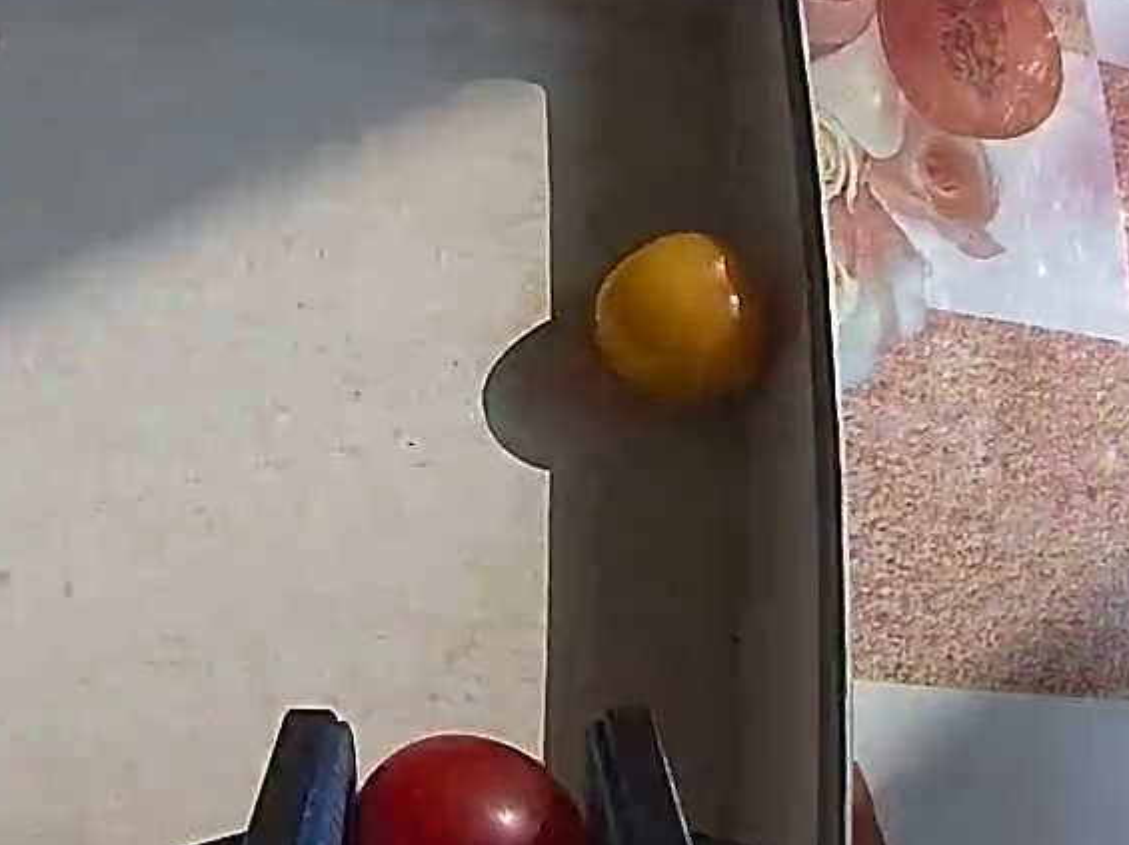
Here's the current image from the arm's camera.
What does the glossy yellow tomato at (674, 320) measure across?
The span of the glossy yellow tomato at (674, 320) from edge to edge is 2.4 centimeters.
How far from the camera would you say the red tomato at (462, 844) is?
The depth of the red tomato at (462, 844) is 10.6 centimeters.
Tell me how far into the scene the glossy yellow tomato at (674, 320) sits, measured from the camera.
From where the picture was taken, the glossy yellow tomato at (674, 320) is about 17.0 centimeters away.
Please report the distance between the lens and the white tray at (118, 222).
In camera coordinates, the white tray at (118, 222) has a depth of 18.6 centimeters.
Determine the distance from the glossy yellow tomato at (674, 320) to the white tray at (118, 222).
Taking depth into account, the glossy yellow tomato at (674, 320) and the white tray at (118, 222) are 8.6 centimeters apart.
